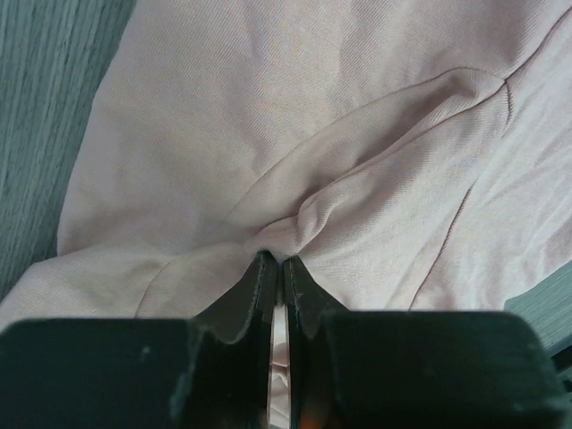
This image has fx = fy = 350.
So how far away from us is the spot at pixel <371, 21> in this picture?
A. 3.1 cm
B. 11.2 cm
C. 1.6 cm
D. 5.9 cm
B
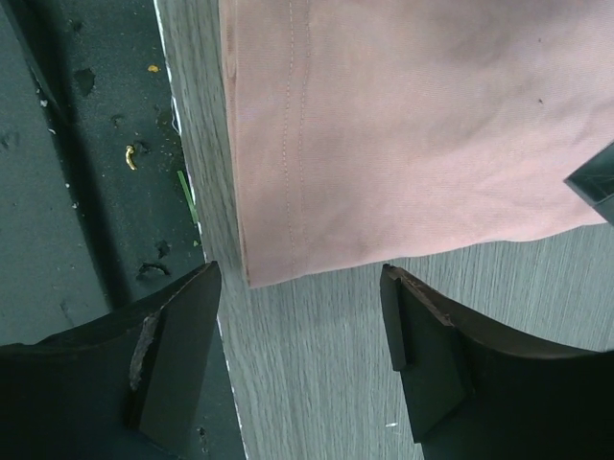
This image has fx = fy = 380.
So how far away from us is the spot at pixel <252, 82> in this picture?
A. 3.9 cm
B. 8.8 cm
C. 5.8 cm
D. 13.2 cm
D
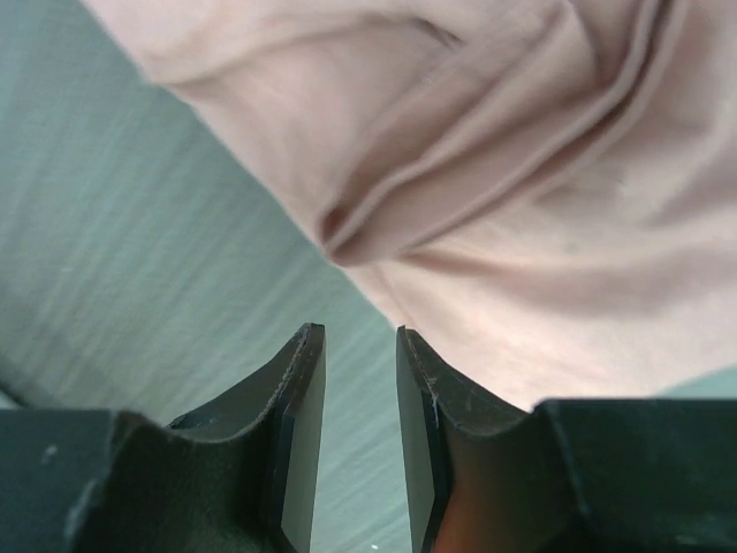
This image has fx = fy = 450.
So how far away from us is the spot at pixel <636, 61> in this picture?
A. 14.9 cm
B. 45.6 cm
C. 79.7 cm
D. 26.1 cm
A
